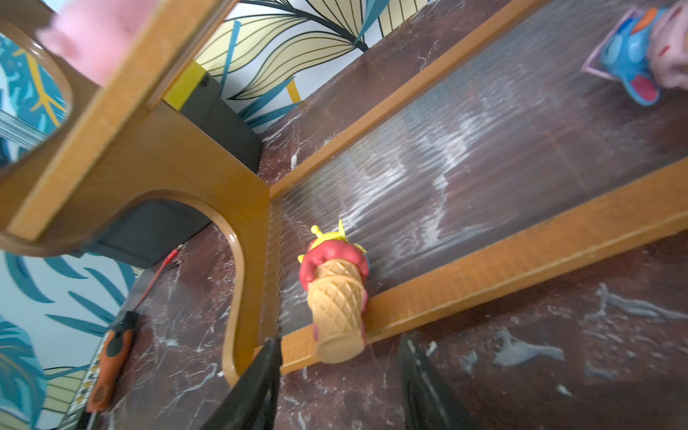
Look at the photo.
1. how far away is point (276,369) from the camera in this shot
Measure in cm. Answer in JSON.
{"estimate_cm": 9}
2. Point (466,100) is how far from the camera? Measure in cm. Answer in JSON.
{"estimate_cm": 20}
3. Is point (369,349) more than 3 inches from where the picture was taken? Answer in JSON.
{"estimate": true}
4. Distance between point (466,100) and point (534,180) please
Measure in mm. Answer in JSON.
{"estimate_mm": 92}
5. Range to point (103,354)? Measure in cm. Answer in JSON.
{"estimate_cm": 34}
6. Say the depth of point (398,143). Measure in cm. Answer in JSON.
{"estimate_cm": 22}
